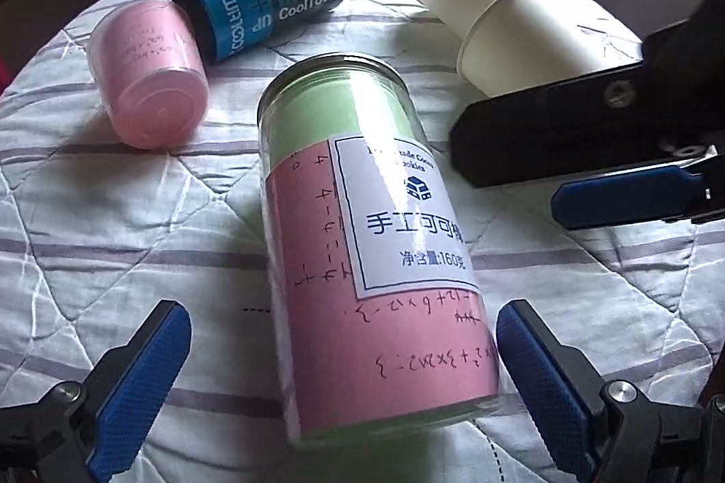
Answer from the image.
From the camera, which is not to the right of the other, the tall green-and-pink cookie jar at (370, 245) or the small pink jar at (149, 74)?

The small pink jar

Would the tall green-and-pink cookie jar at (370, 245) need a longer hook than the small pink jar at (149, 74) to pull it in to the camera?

No

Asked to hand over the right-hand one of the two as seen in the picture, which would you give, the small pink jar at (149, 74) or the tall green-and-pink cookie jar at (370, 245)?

The tall green-and-pink cookie jar

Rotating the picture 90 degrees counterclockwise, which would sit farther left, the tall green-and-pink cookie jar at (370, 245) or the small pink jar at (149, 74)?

The small pink jar

